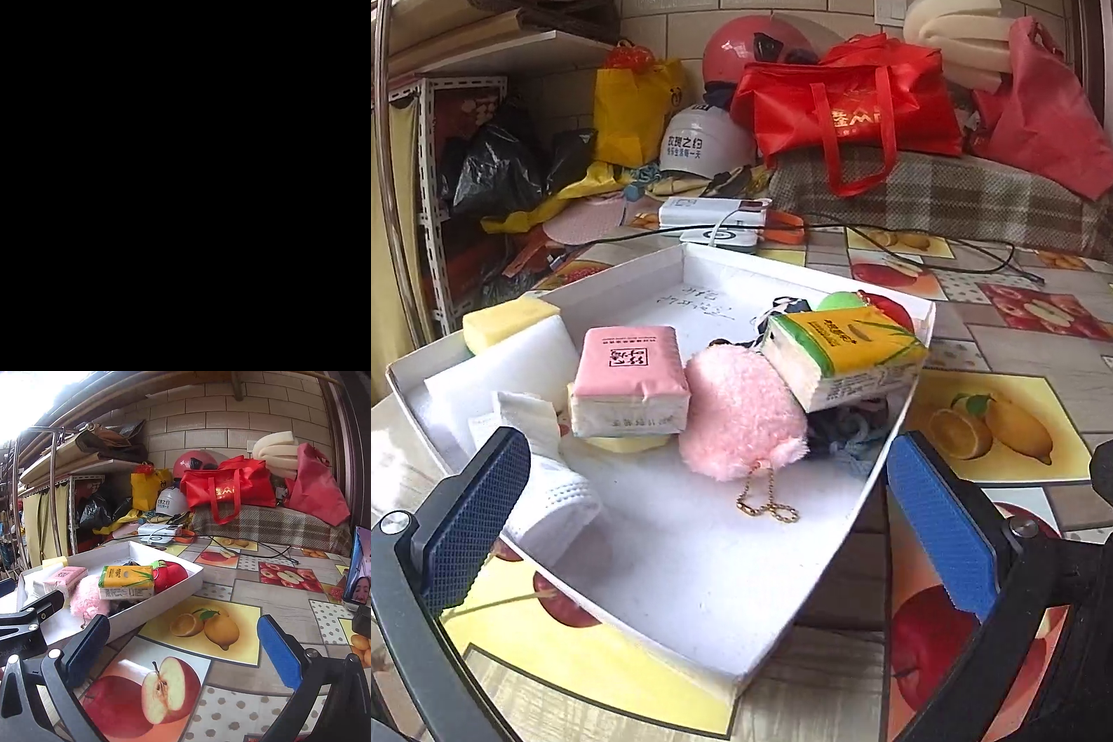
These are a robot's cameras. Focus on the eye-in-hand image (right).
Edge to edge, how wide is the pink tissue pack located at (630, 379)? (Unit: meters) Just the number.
0.049

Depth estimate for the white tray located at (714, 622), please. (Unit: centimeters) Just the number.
13.3

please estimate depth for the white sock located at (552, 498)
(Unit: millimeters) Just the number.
147

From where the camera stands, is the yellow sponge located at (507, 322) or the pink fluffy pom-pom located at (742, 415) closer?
pink fluffy pom-pom

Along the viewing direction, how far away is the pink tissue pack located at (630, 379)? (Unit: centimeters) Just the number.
18.0

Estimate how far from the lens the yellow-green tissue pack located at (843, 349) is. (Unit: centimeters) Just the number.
19.1

